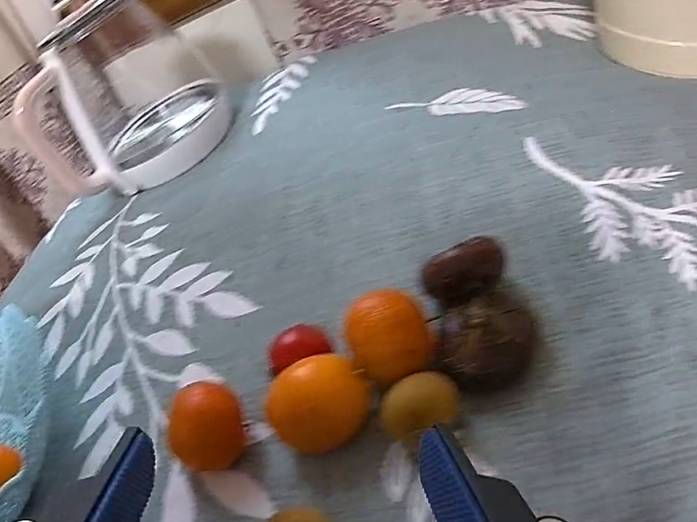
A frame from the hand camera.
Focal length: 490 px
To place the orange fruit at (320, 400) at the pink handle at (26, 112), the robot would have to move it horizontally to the left in the image.
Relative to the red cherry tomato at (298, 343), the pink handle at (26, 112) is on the left in the image.
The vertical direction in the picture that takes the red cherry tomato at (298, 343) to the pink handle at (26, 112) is up.
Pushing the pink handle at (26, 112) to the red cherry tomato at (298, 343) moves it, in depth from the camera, closer
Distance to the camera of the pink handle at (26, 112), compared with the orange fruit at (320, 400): farther.
